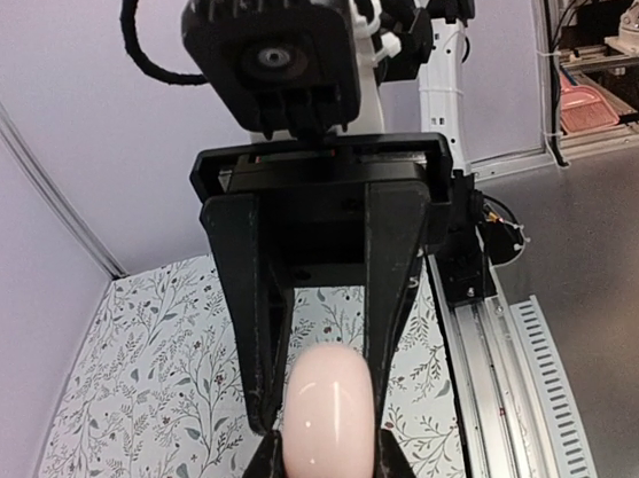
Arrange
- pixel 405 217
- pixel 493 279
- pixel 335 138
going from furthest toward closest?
1. pixel 493 279
2. pixel 335 138
3. pixel 405 217

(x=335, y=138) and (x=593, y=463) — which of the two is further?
(x=593, y=463)

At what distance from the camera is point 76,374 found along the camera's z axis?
647mm

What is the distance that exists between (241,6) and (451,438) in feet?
1.403

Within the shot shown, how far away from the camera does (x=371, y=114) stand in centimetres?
13.8

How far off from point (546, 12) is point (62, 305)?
3.519 ft

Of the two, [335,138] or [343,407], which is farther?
[335,138]

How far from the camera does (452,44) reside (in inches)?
15.87

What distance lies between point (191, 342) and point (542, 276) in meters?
0.548

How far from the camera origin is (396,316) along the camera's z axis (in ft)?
0.374

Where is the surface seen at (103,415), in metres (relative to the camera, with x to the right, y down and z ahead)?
(-0.369, 0.297, 0.550)

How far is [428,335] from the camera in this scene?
0.476 m

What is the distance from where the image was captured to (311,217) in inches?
5.52

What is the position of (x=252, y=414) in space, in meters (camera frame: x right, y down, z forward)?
(-0.021, 0.054, 0.110)

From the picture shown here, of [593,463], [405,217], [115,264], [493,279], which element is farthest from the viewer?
[115,264]

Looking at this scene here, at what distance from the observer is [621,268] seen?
425mm

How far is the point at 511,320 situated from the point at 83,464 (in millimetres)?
680

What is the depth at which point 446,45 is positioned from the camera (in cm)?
40.7

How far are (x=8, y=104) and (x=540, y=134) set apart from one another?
1075mm

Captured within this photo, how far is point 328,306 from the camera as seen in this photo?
1.877ft

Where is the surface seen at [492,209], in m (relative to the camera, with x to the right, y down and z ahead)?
(0.273, -0.048, 0.575)

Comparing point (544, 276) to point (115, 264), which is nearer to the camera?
point (544, 276)

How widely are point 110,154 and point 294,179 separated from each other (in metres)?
0.715
